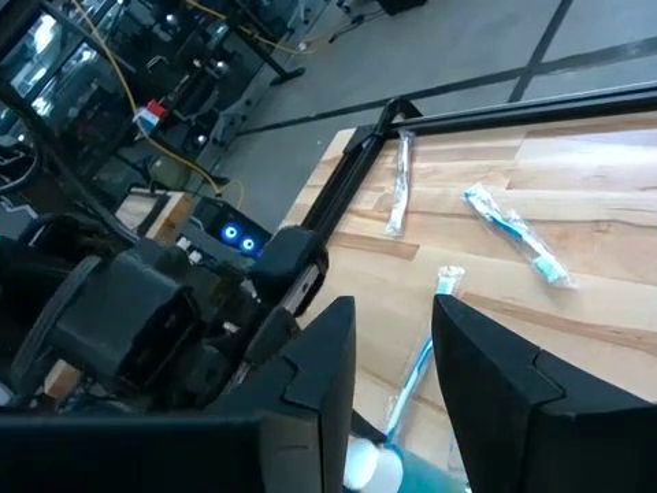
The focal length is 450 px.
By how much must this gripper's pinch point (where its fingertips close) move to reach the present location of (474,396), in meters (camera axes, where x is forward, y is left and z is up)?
(-0.030, -0.008, -0.009)

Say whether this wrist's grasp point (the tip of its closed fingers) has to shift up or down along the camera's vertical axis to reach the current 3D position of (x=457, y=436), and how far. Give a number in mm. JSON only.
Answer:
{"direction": "down", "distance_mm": 20}

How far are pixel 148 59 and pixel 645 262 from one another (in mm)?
4309

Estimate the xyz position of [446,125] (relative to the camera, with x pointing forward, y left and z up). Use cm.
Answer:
(63.2, -17.2, 17.5)

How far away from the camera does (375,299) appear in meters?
0.562

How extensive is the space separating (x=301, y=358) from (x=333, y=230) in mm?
657

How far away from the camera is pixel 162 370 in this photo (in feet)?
0.695

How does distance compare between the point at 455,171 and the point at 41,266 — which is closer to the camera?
the point at 41,266

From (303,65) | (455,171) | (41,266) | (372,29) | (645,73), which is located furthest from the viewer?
(303,65)

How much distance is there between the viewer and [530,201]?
0.464m

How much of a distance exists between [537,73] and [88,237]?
2.095m

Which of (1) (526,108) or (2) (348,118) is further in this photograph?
(2) (348,118)

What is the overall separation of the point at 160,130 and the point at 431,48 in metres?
2.718

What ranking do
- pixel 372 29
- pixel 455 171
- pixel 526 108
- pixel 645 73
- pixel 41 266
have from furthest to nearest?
1. pixel 372 29
2. pixel 645 73
3. pixel 455 171
4. pixel 526 108
5. pixel 41 266

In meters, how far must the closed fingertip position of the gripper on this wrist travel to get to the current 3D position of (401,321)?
0.413

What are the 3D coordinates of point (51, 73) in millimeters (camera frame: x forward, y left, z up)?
(3816, 2288, 1435)

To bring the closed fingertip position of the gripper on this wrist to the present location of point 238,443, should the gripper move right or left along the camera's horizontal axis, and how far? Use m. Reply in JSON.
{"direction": "left", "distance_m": 0.025}

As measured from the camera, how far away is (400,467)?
0.656ft

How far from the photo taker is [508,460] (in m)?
0.066

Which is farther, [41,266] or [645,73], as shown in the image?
[645,73]

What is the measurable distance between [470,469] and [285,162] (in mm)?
3560

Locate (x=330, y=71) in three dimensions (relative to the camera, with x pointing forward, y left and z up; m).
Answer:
(3.957, -0.024, 1.552)

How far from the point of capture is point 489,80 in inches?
85.09

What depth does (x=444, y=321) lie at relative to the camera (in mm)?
93

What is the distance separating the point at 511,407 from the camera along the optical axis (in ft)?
0.210

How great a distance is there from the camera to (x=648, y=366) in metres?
0.305

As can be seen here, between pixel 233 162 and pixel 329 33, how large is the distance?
64.91 inches
